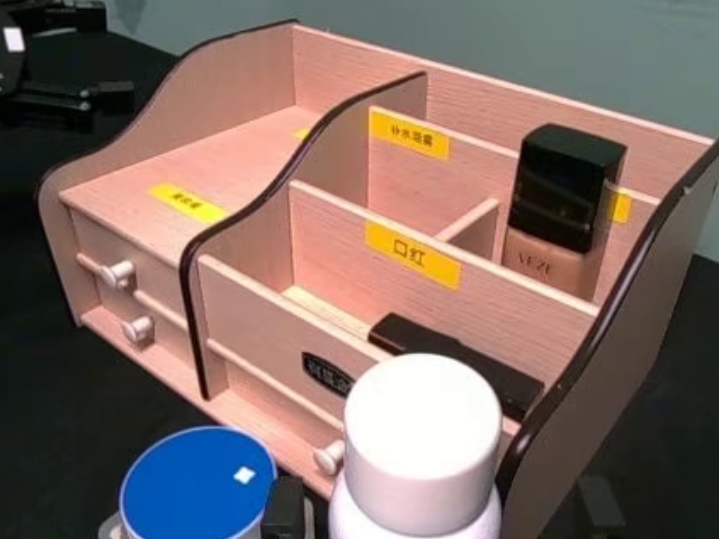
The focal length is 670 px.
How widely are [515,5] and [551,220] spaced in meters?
0.293

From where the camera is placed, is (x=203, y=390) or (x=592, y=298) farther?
(x=203, y=390)

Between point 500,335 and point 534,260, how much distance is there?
0.121ft

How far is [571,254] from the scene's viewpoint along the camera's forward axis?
10.66 inches

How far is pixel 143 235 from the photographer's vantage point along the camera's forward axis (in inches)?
12.71

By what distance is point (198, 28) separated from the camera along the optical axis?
2.558 feet

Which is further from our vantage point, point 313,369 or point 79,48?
point 79,48

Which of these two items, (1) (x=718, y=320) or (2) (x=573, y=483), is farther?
(1) (x=718, y=320)

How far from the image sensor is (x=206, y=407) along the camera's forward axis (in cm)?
33.8

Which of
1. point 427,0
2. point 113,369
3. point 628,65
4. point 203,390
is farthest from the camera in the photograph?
point 427,0

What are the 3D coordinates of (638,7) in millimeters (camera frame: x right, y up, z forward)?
(187, 176, 438)

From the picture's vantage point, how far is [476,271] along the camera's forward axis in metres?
0.266

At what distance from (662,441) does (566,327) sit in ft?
0.404

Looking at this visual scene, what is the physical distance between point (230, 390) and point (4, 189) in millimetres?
307

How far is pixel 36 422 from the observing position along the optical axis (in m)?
0.336

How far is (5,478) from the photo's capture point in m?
0.309

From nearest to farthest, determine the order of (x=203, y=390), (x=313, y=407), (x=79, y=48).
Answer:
(x=313, y=407)
(x=203, y=390)
(x=79, y=48)

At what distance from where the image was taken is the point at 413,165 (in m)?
0.345

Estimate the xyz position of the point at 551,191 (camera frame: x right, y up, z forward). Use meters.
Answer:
(0.077, 0.031, 0.264)

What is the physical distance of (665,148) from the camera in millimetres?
306

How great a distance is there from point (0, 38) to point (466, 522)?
37.5 centimetres

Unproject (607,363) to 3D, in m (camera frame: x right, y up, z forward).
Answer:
(0.097, -0.037, 0.254)

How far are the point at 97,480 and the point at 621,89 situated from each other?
16.21 inches
